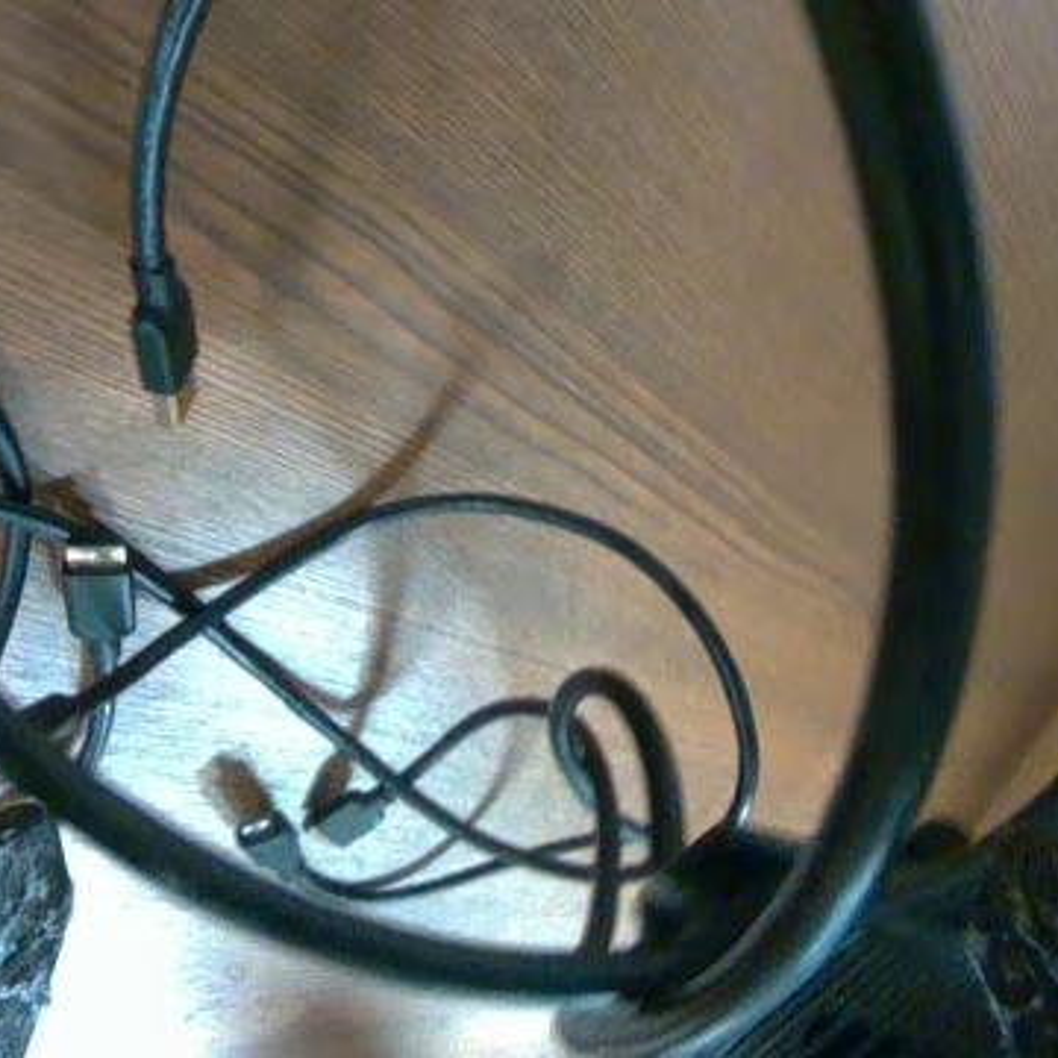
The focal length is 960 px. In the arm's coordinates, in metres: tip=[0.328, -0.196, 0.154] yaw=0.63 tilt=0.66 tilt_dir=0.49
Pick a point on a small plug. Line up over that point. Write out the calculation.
Small plug: at (166, 336)
Going straight down, the gripper lands at: (74, 365)
Offset right in the image: about 0.019 m
Offset up in the image: about 0.004 m
Image right, in the arm's axes = (cos(yaw), sin(yaw)) = (cos(0.63), sin(0.63)) = (0.808, 0.589)
Image up, in the arm's axes = (-sin(yaw), cos(yaw)) = (-0.589, 0.808)
Move = offset right * image right + offset up * image up = 0.019 * (0.808, 0.589) + 0.004 * (-0.589, 0.808) = (0.013, 0.014) m
Target = tip + move = (0.328, -0.196) + (0.013, 0.014) = (0.341, -0.182) m
Length of the move = sqrt(0.013^2 + 0.014^2) = 0.019 m
Lined up before the move (within 0.02 m)? 0.019 < 0.02, so yes
